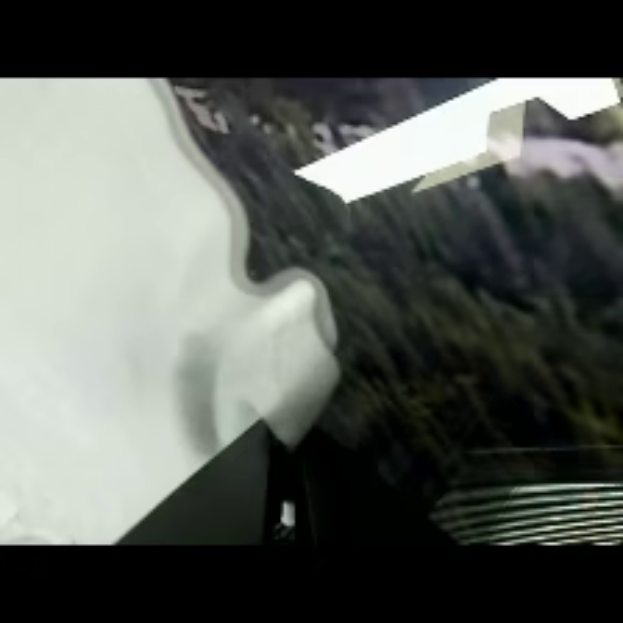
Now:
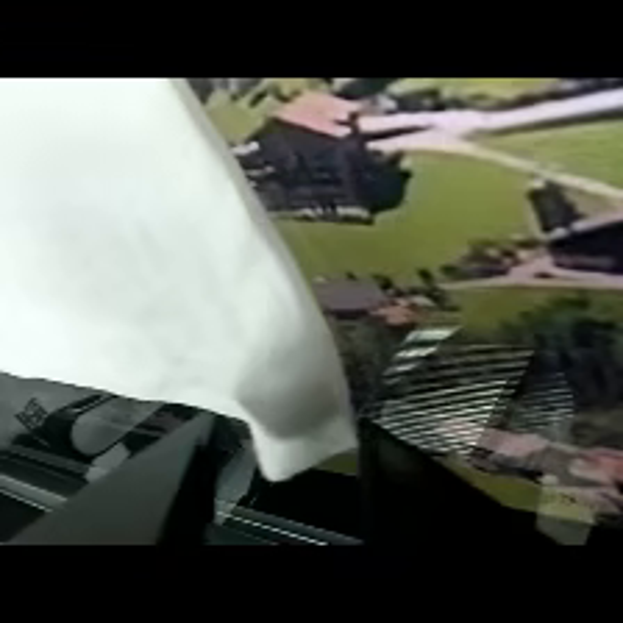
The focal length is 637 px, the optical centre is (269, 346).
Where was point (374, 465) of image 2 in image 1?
on the gripper
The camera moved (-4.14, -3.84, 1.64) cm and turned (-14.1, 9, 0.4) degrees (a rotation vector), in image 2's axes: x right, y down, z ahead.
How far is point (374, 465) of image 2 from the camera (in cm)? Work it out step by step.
In image 1: it moves with the camera, so can't triangulate
Depth ≈ 15.0 cm
